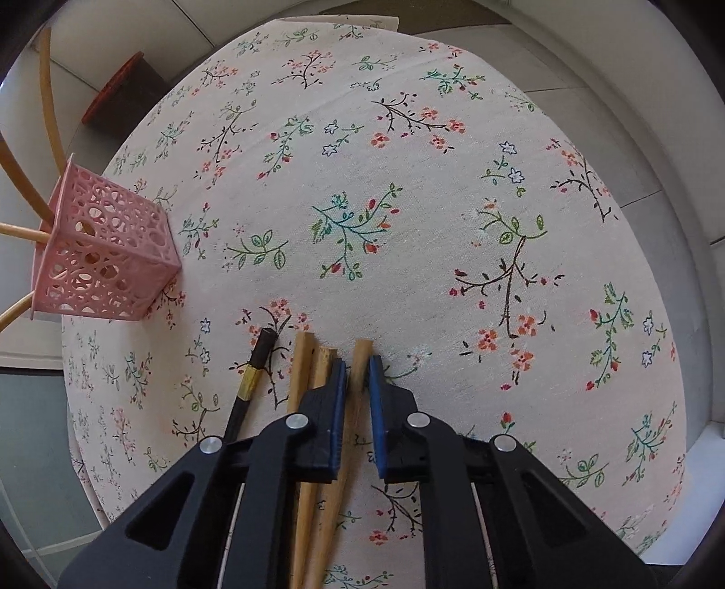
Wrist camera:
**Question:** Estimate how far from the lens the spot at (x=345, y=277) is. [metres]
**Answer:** 0.132

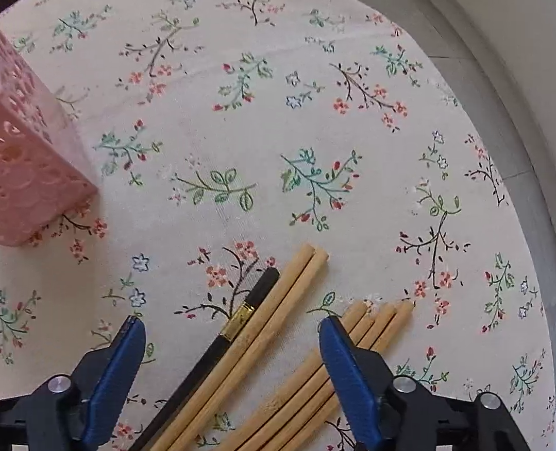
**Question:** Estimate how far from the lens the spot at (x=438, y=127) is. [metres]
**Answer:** 0.195

